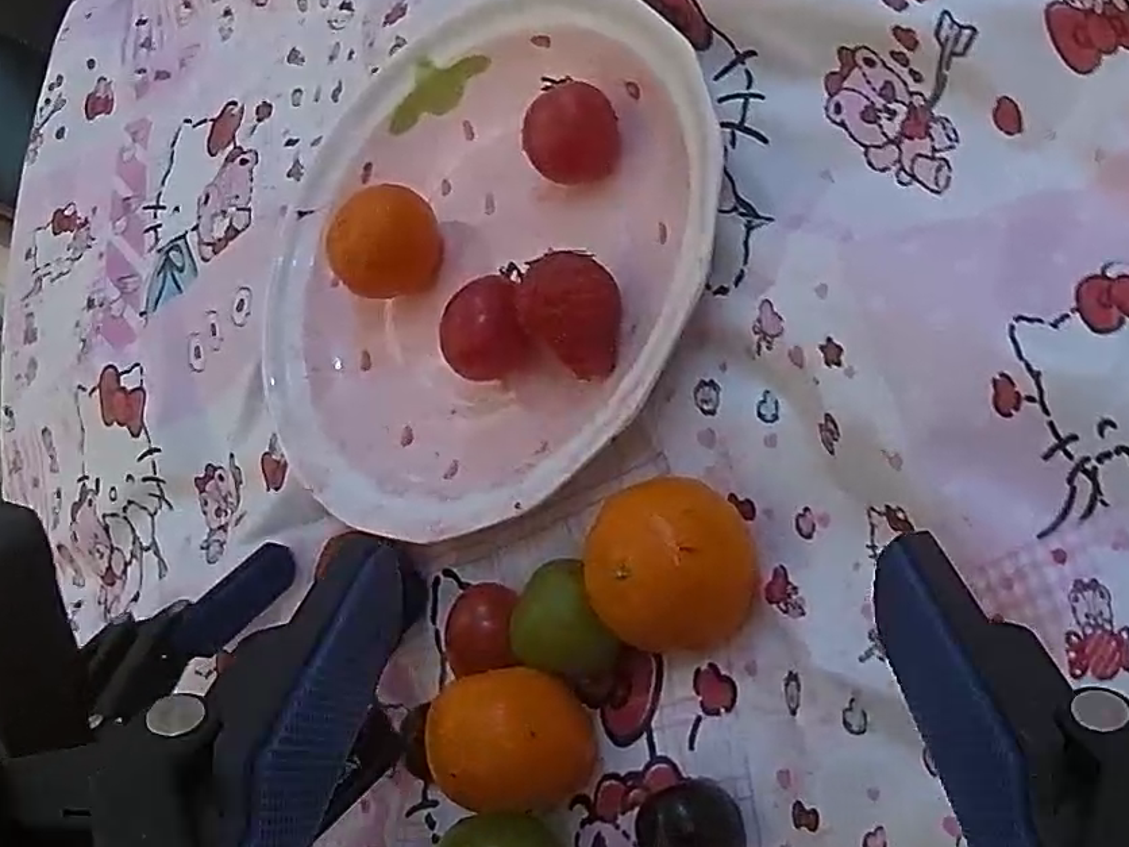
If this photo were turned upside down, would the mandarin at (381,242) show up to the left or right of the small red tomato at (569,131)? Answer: Right
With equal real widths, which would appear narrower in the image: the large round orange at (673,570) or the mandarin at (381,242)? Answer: The mandarin
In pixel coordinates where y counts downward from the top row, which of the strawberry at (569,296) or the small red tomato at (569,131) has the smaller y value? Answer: The small red tomato
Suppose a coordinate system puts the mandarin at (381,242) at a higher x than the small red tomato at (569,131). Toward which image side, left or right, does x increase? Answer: Left
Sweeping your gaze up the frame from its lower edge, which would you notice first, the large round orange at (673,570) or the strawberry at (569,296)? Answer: The large round orange
